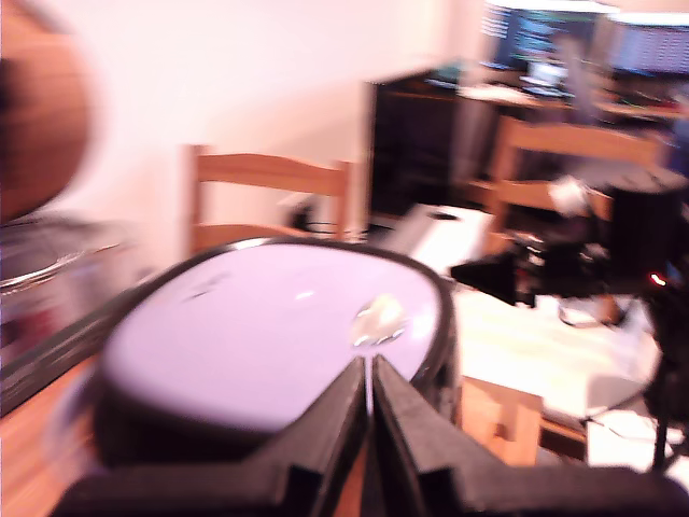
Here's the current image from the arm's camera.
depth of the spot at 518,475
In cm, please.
about 5.5 centimetres

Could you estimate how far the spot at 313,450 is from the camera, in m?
about 0.084 metres

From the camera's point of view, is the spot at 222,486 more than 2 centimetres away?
yes

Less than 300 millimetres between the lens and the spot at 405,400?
yes

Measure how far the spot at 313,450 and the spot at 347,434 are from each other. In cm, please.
about 1.1 centimetres

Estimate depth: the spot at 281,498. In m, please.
about 0.054 metres

